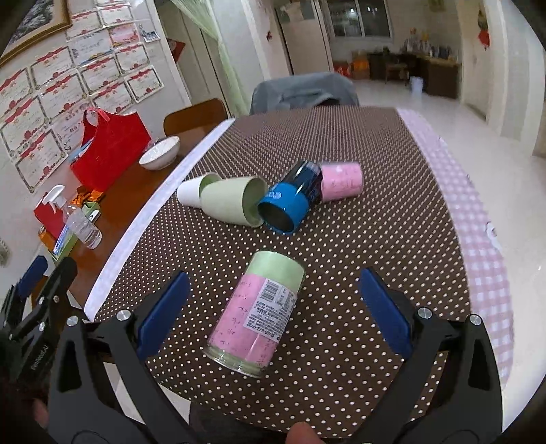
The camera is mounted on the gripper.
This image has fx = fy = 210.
| measured depth of the dotted tablecloth at <375, 222> | 288mm. |
| distance from camera to the pink cup at <341, 181> | 300mm. |
| extra depth of the white cup at <189, 193> over the blue cup at <287, 205> | 93mm. |
| depth at the green cup at <235, 202> | 294mm. |
